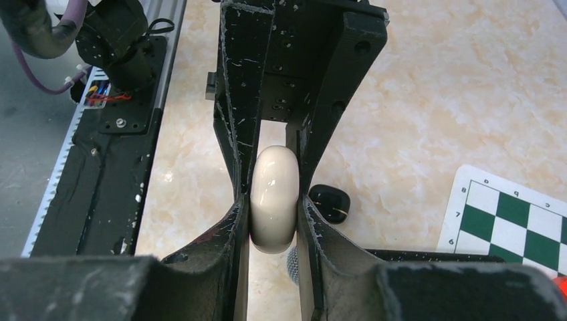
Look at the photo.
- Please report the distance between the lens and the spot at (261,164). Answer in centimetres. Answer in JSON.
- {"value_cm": 14.3}
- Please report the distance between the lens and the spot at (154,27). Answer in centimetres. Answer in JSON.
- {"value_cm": 50.8}
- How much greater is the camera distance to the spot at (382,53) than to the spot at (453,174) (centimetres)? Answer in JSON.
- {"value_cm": 10.3}
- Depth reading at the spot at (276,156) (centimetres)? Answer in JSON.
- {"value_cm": 14.4}
